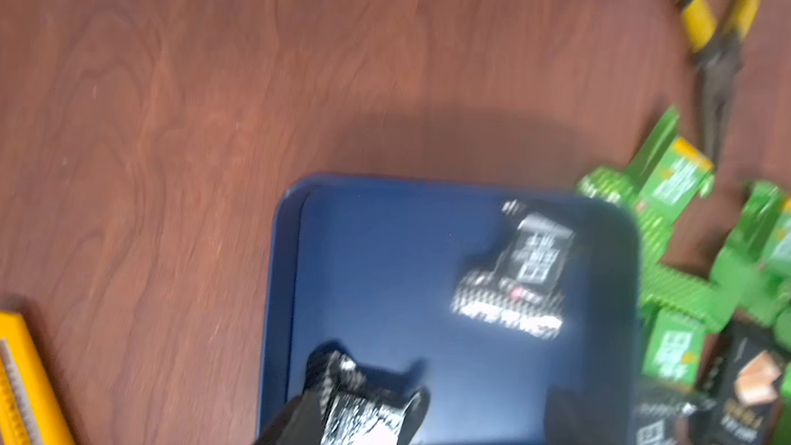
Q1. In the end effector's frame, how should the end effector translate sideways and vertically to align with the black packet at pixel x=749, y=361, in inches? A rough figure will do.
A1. 8 inches to the right; 5 inches down

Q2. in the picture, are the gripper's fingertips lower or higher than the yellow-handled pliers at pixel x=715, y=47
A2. lower

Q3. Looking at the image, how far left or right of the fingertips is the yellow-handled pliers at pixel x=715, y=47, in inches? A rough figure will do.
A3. 7 inches to the right

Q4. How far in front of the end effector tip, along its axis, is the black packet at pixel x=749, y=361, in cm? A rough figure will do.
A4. 11 centimeters

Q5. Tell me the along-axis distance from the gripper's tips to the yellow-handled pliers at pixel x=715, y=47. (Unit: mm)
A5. 203 millimeters

